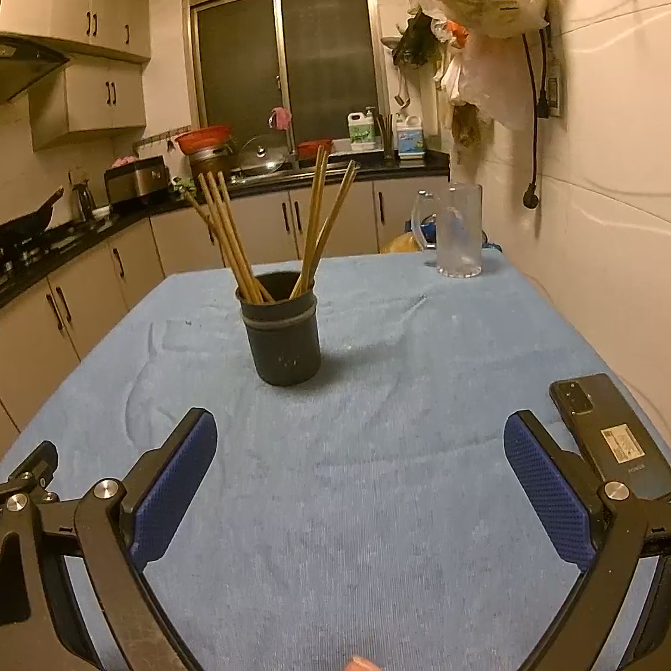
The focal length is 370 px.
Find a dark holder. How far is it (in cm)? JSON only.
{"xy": [282, 328], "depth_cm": 34.6}
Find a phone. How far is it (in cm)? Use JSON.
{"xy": [613, 441], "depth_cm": 24.4}
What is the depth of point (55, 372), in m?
0.869
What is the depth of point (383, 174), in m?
1.495
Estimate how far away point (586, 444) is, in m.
0.250
